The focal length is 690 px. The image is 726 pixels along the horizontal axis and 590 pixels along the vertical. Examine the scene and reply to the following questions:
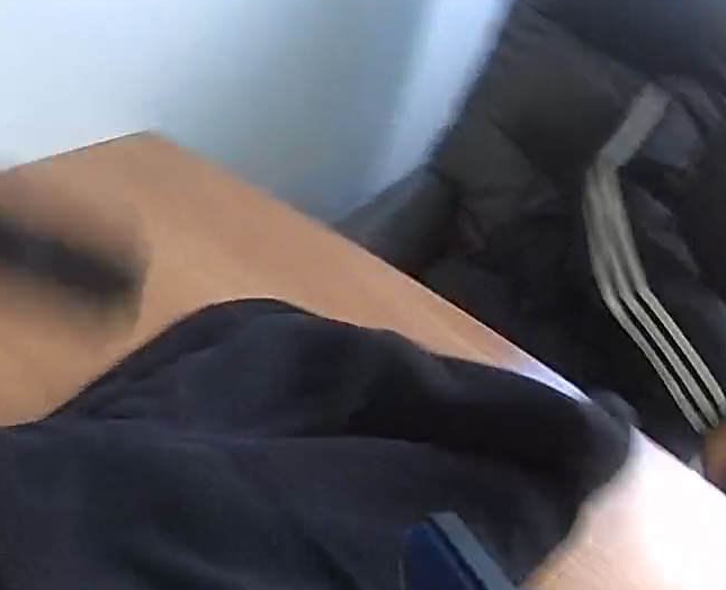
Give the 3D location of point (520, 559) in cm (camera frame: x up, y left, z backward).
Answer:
(-15.1, -10.2, -38.5)

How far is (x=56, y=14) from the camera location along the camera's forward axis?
65.1 centimetres

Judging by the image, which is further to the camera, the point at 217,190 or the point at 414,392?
the point at 217,190

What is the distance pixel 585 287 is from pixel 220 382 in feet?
1.932

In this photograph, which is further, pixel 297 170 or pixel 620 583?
pixel 297 170

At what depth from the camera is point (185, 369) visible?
0.409 metres

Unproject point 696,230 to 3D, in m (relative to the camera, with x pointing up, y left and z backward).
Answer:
(0.088, -0.475, -0.882)

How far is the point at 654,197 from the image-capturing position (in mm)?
879

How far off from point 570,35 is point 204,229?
2.379 feet

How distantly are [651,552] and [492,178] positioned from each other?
0.725 meters

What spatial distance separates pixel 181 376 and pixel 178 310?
18.4cm

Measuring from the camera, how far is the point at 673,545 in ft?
1.558

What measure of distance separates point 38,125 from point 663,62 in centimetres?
93.0

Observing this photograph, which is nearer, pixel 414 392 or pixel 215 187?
pixel 414 392

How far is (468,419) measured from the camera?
1.324ft

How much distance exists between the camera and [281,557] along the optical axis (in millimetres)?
321

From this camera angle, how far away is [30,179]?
2.249 ft

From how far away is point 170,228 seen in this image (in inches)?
26.62

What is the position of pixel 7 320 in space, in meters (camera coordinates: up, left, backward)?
(-0.020, 0.277, -0.490)

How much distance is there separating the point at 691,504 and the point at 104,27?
770 millimetres

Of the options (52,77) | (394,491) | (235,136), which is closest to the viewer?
(394,491)

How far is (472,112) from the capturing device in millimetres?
1125

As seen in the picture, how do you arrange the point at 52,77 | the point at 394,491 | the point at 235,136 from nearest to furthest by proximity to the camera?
the point at 394,491 < the point at 52,77 < the point at 235,136
